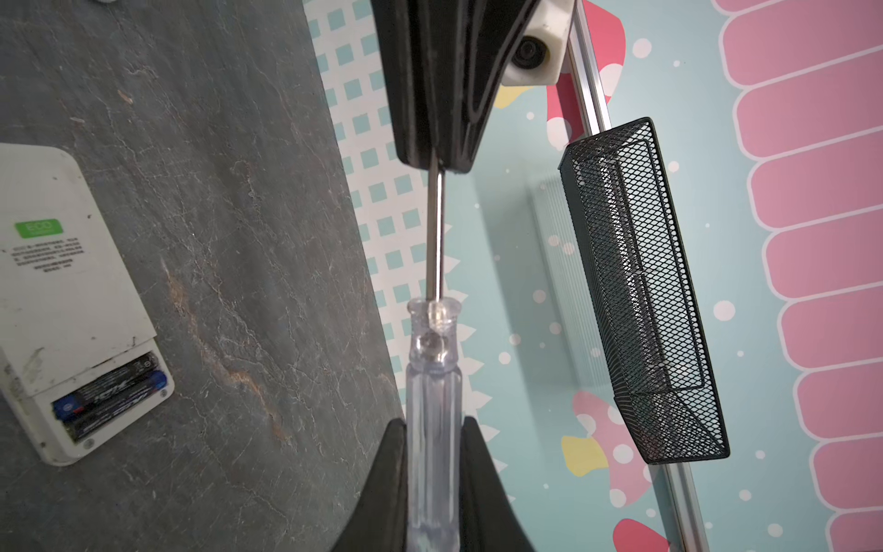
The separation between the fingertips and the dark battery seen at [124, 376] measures 18.0 centimeters.
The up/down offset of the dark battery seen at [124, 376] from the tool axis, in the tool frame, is 3.8 centimeters down.
